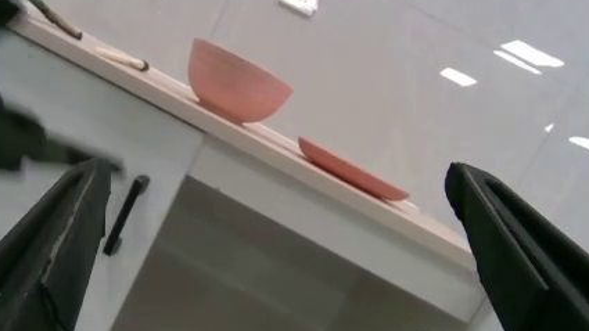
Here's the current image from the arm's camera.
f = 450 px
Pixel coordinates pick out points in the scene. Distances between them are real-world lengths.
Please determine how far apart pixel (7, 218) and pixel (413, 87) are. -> roughly 87.7 cm
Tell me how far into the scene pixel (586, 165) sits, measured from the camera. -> roughly 110.1 cm
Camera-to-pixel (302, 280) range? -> roughly 105.9 cm
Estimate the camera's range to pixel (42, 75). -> roughly 50.5 cm
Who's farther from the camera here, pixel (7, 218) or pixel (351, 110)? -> pixel (351, 110)
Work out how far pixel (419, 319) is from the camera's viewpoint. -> roughly 66.6 cm
